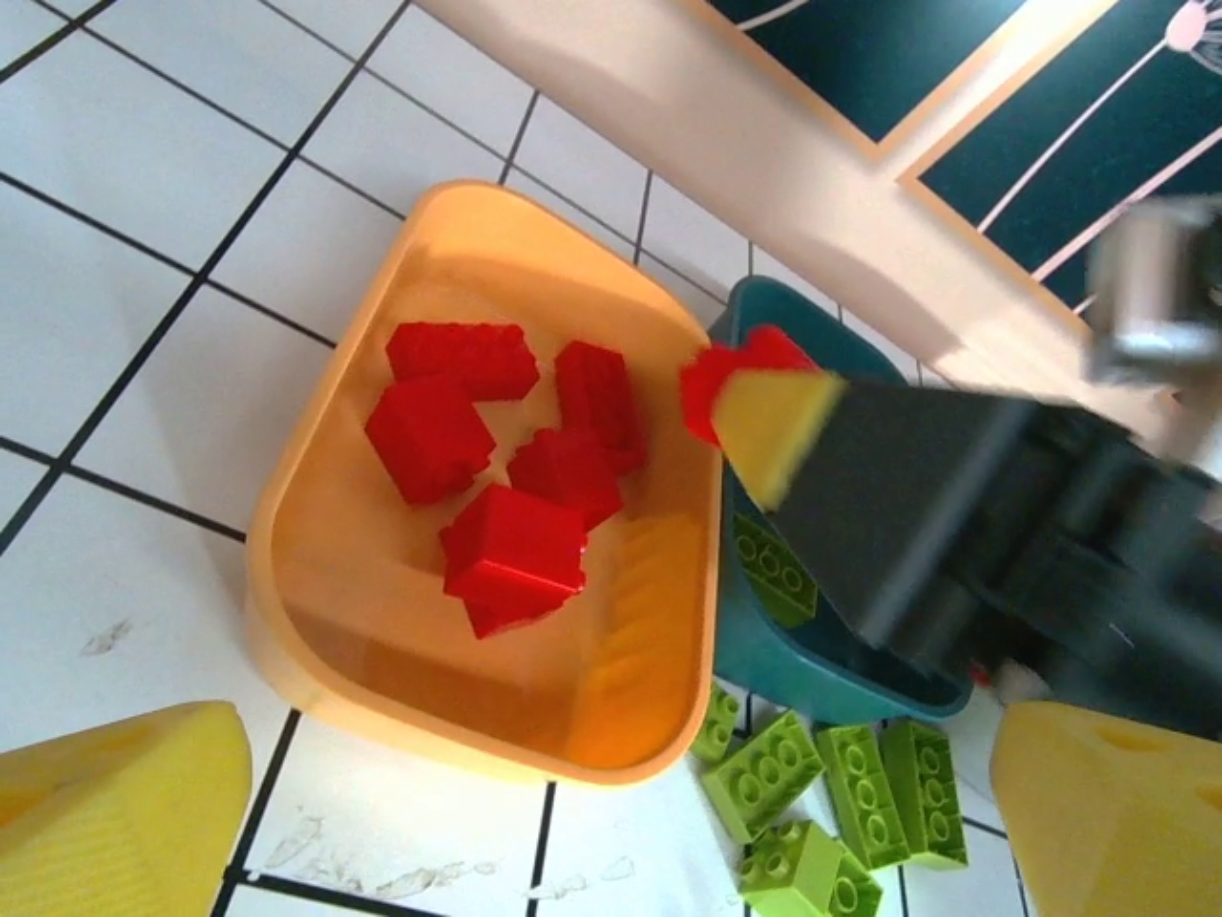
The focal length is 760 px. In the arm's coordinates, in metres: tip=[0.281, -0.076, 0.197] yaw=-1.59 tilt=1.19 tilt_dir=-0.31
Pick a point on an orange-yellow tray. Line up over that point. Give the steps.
Orange-yellow tray: pixel (587, 696)
Spot straight below the gripper: (242, 895)
Offset right in the picture ~ 0.113 m
Offset up in the picture ~ 0.079 m
Picture right, in the arm's axes = (cos(yaw), sin(yaw)) = (cos(-1.59), sin(-1.59)) = (-0.019, -1.000)
Picture up, in the arm's axes = (-sin(yaw), cos(yaw)) = (1.000, -0.019)
Move = offset right * picture right + offset up * picture up = 0.113 * (-0.019, -1.000) + 0.079 * (1.000, -0.019) = (0.077, -0.115) m
Target = tip + move = (0.281, -0.076) + (0.077, -0.115) = (0.358, -0.191) m
Length of the move = sqrt(0.077**2 + (-0.115)**2) = 0.138 m
Already lined up (within 0.02 m)? 0.138 >= 0.02, so no
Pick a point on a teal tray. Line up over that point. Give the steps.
Teal tray: pixel (816, 669)
Spot straight below the gripper: (242, 895)
Offset right in the picture ~ 0.185 m
Offset up in the picture ~ 0.089 m
Picture right, in the arm's axes = (cos(yaw), sin(yaw)) = (cos(-1.59), sin(-1.59)) = (-0.019, -1.000)
Picture up, in the arm's axes = (-sin(yaw), cos(yaw)) = (1.000, -0.019)
Move = offset right * picture right + offset up * picture up = 0.185 * (-0.019, -1.000) + 0.089 * (1.000, -0.019) = (0.085, -0.187) m
Target = tip + move = (0.281, -0.076) + (0.085, -0.187) = (0.366, -0.263) m
Length of the move = sqrt(0.085**2 + (-0.187)**2) = 0.205 m
Already lined up (within 0.02 m)? 0.205 >= 0.02, so no
